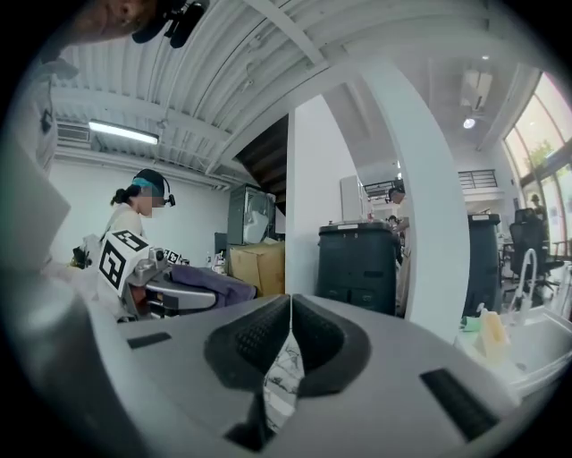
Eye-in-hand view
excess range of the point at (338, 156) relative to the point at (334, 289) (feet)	4.0
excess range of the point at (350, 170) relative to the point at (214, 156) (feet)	1.6
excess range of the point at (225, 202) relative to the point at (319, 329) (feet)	11.2
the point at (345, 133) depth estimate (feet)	10.5
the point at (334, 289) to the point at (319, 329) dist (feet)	3.0
